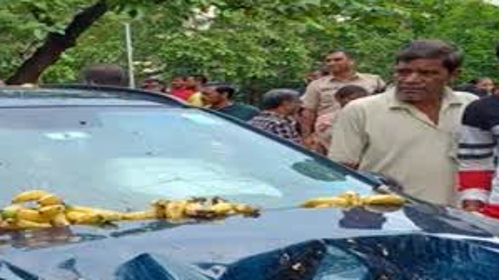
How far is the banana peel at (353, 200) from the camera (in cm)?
352.5
